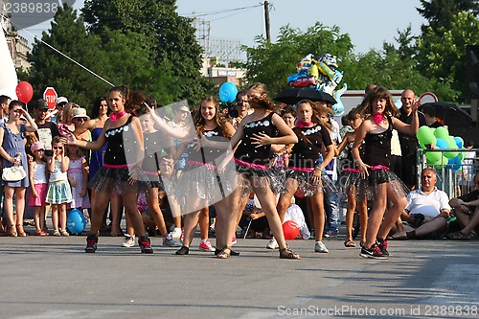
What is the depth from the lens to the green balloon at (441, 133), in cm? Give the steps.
Edges: (433, 133), (449, 133)
Actual span parallel to the image plane ≈ 28.1 cm
Span in pixels = 449 - 433 = 16 px
Focal length ≈ 1130 px
Distance = focal length · actual span / span in pixels = 1130 · 28.1 / 16 = 1984.6 cm
